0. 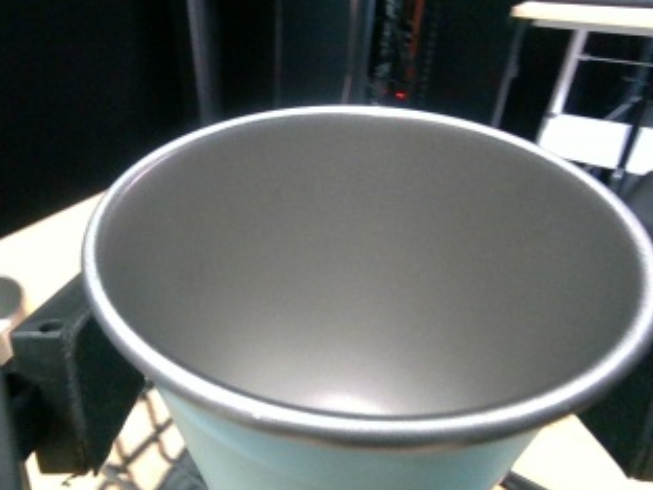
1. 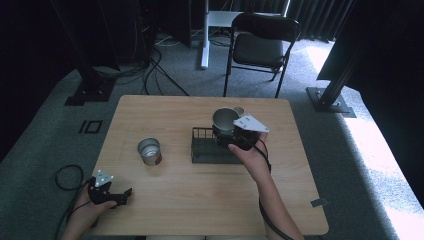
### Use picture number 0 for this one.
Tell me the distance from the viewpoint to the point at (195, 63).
Close to 1.34m.

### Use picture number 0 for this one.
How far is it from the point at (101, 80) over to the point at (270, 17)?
Roughly 0.50m in a straight line.

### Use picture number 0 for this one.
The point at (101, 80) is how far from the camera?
Estimated at 1.20m.

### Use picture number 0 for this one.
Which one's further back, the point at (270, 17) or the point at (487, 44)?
The point at (487, 44) is further away.

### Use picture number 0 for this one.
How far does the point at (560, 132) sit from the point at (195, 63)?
I'd say 1.23m.

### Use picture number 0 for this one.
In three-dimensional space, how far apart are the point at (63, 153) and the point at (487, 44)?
Roughly 1.40m.

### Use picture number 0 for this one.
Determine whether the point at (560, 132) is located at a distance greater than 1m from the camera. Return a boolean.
true

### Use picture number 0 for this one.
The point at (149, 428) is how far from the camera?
Approximately 0.30m.

